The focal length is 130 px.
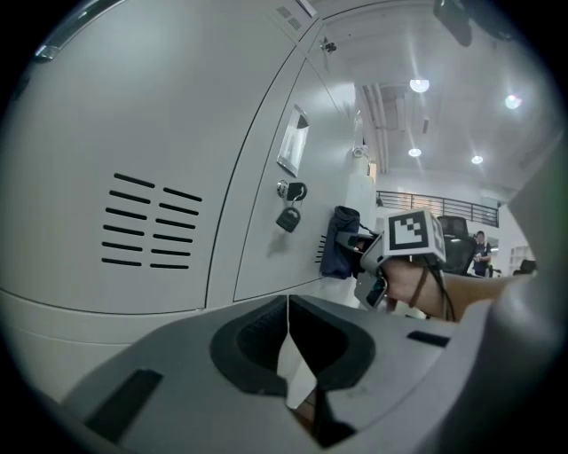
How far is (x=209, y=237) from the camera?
0.103 meters

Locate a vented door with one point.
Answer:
[150, 230]

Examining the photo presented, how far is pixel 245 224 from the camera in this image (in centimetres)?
13.0

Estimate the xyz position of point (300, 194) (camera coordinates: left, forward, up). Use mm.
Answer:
(-16, 144, 37)

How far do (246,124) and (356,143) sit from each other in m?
0.477

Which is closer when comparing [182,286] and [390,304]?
[182,286]

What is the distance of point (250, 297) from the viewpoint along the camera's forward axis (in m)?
0.146

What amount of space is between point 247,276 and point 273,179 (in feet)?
0.371

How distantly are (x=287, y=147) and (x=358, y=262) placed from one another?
0.228 meters

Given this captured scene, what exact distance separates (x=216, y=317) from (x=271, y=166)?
0.479ft

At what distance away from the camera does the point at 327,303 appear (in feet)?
0.290

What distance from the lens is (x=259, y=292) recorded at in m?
0.157

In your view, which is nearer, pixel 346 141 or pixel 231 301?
pixel 231 301

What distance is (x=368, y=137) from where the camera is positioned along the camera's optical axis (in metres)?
3.764

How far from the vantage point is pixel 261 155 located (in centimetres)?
13.0

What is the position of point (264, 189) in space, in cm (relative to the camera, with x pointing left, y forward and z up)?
(2.4, 14.0, 4.2)

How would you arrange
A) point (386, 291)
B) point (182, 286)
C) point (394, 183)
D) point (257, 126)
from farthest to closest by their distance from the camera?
point (394, 183)
point (386, 291)
point (257, 126)
point (182, 286)

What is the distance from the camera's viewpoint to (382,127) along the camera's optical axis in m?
3.205
